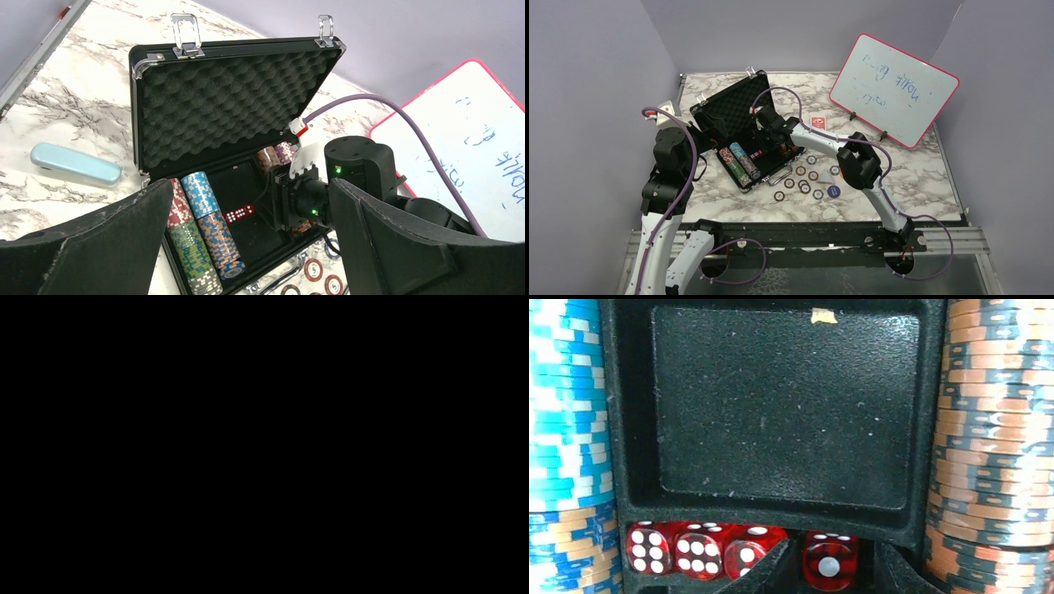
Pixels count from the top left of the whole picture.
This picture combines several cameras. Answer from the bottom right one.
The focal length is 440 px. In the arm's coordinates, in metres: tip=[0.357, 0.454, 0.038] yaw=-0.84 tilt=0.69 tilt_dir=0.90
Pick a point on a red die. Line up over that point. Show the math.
Red die: at (829, 564)
Where the gripper would land: (836, 549)
Offset right in the picture ≈ -0.002 m
Offset up in the picture ≈ -0.004 m
Picture right, in the arm's axes = (cos(yaw), sin(yaw)) = (cos(-0.84), sin(-0.84)) = (0.667, -0.745)
Picture up, in the arm's axes = (-sin(yaw), cos(yaw)) = (0.745, 0.667)
Move = offset right × picture right + offset up × picture up = -0.002 × (0.667, -0.745) + (-0.004) × (0.745, 0.667) = (-0.004, -0.001) m
Target = tip + move = (0.357, 0.454) + (-0.004, -0.001) = (0.353, 0.453) m
Length of the move = √((-0.004)² + (-0.001)²) = 0.004 m
Lined up to begin with (within 0.02 m)? 0.004 < 0.02, so yes
